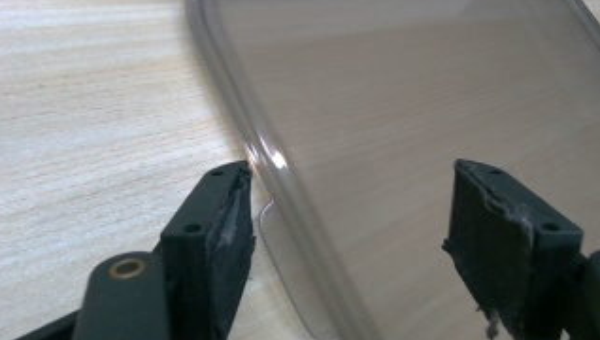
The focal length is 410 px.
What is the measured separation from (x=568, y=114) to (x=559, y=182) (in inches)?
2.41

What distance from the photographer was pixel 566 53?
27.8 centimetres

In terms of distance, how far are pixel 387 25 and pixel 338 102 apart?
0.217 feet

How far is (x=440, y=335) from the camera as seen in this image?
138mm

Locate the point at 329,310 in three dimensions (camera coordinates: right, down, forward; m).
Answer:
(0.009, 0.043, 0.125)

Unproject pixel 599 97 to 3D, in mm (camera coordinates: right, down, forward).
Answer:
(207, -50, 269)

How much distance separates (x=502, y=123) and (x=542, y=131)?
0.104 feet

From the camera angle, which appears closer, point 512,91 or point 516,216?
point 516,216

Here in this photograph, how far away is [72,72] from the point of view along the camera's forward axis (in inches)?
4.80

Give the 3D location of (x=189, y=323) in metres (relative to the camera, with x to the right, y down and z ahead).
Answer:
(-0.018, 0.026, 0.070)

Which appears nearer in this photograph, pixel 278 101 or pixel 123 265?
pixel 123 265

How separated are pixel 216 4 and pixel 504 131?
0.154 meters

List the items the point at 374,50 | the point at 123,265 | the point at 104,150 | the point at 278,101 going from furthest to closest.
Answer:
the point at 374,50
the point at 278,101
the point at 104,150
the point at 123,265

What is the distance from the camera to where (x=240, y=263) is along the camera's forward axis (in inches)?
3.38

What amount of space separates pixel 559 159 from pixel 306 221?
0.542 feet

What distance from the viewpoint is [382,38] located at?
196mm

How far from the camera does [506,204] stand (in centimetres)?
7.6

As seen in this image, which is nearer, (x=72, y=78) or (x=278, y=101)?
(x=72, y=78)

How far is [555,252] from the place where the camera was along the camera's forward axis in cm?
6.6

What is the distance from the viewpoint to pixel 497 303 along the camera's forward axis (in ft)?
0.259

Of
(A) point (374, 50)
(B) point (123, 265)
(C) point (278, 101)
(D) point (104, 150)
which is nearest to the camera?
(B) point (123, 265)

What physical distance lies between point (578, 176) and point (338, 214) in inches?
6.33

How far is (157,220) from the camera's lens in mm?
115
